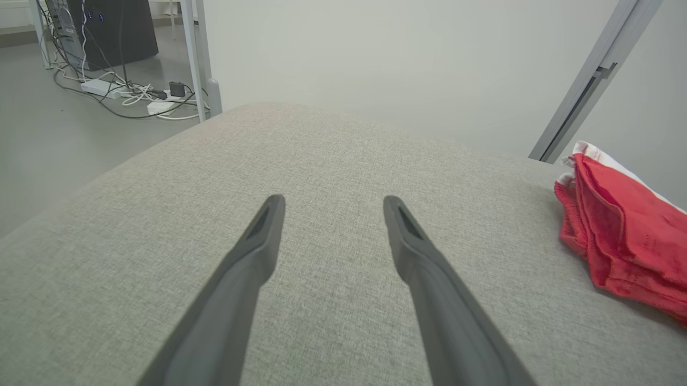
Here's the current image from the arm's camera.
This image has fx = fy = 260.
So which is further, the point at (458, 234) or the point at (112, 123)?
point at (112, 123)
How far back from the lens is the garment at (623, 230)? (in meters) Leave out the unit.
0.191
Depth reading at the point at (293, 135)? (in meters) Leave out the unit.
0.353
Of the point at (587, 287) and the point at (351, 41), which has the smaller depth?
point at (587, 287)
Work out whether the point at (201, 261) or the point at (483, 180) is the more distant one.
point at (483, 180)
